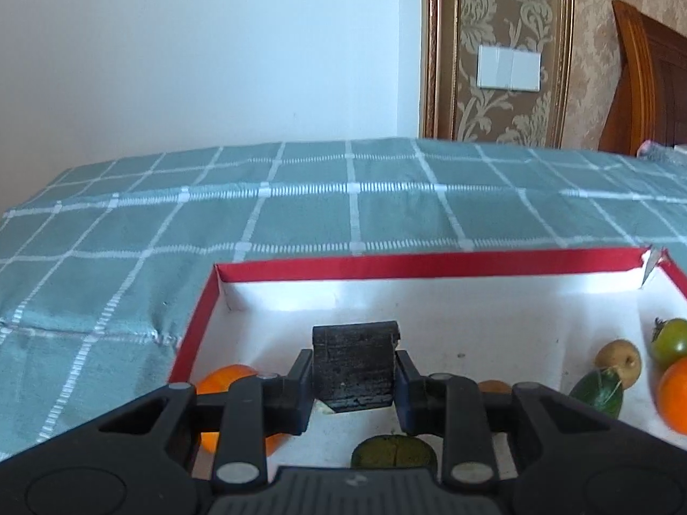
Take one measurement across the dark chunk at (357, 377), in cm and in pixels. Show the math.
Actual span ≈ 3.0 cm
Opposite edges: (353, 323), (360, 411)
Apparent span = √((360 - 353)² + (411 - 323)²) = 88 px
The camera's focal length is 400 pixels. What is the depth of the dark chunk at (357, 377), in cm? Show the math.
Distance from the camera = focal length · actual span / apparent span = 400 · 3.0 / 88 = 13.6 cm
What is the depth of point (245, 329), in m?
0.23
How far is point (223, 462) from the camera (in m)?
0.06
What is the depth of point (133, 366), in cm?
20.2
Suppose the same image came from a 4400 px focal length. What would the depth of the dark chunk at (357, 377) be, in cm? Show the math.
Distance from the camera = focal length · actual span / apparent span = 4400 · 3.0 / 88 = 150.0 cm
